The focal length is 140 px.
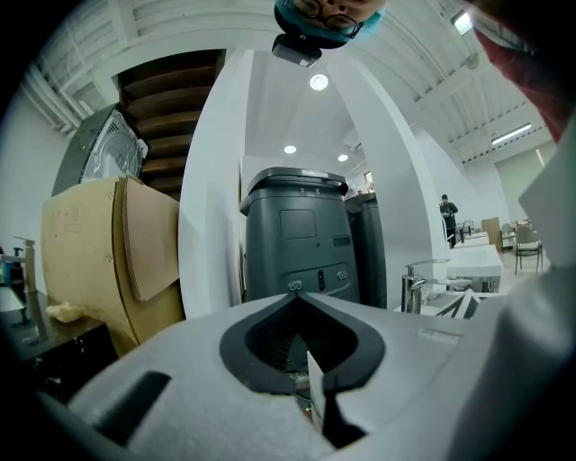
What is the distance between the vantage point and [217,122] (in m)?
0.438

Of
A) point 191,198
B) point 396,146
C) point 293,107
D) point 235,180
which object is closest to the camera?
point 191,198

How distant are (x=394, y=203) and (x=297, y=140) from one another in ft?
16.738

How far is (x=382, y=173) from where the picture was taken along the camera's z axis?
23.03 inches

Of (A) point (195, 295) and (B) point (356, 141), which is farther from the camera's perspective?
(B) point (356, 141)

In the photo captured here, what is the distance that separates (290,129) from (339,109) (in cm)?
176.0

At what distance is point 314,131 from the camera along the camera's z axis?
13.844ft

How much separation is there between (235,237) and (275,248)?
673 millimetres

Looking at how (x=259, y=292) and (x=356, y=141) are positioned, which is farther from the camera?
(x=356, y=141)

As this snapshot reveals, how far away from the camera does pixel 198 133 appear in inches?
15.97

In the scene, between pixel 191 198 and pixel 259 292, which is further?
pixel 259 292

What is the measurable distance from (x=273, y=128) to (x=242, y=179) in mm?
3806

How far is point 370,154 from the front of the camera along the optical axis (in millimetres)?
633

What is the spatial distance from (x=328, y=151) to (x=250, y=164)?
4.725m

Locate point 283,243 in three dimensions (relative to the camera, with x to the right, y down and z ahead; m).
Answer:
(-0.036, 0.057, 0.528)

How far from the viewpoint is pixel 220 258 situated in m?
0.527

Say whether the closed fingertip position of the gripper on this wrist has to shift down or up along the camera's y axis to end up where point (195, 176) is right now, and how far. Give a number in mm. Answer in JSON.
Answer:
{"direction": "up", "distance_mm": 229}

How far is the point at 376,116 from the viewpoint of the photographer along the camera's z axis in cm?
52.8

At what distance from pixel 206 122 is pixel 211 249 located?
0.519 meters

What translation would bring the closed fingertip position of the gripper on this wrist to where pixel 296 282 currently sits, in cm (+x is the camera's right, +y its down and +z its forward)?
(0.9, 15.6, 40.6)

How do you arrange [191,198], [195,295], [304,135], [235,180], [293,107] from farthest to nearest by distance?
[304,135], [293,107], [235,180], [191,198], [195,295]

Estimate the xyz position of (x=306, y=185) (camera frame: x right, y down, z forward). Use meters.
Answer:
(0.065, -0.197, 0.604)

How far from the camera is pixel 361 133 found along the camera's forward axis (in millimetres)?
660

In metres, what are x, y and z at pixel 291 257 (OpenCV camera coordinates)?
(-0.004, 0.113, 0.526)

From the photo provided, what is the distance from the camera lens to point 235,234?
107.2cm

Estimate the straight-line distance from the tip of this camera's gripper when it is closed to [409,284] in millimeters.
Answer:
262

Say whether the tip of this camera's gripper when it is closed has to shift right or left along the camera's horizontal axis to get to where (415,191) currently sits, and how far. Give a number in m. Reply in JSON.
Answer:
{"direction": "right", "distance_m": 0.493}
